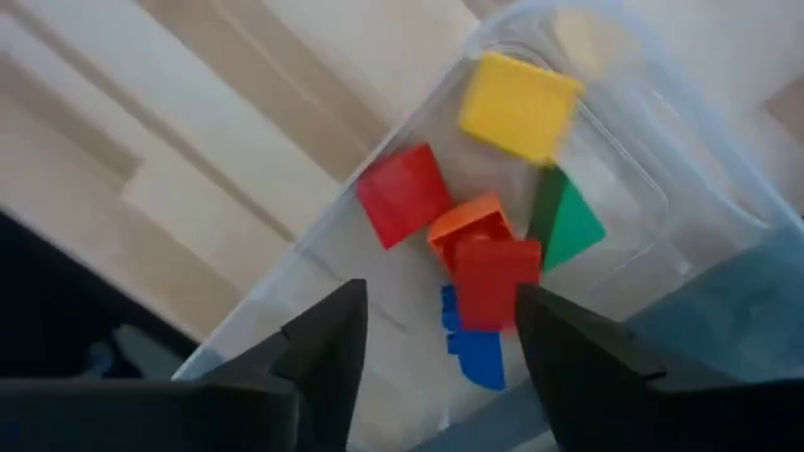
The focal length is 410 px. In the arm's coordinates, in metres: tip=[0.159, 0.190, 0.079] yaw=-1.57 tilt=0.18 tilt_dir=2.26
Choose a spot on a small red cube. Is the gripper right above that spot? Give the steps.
Small red cube: at (494, 281)
Going straight down, the gripper lands at: (456, 202)
Offset right in the image ~ 0.017 m
Offset up in the image ~ -0.025 m
Image right, in the arm's axes = (cos(yaw), sin(yaw)) = (cos(-1.57), sin(-1.57)) = (0.001, -1.000)
Image up, in the arm's axes = (-sin(yaw), cos(yaw)) = (1.000, 0.001)
Move = offset right * image right + offset up * image up = 0.017 * (0.001, -1.000) + (-0.025) * (1.000, 0.001) = (-0.025, -0.017) m
Goal = tip + move = (0.159, 0.190) + (-0.025, -0.017) = (0.134, 0.173) m
Distance to move = sqrt((-0.025)**2 + (-0.017)**2) = 0.030 m
Lined up (within 0.02 m)? 0.030 >= 0.02, so no
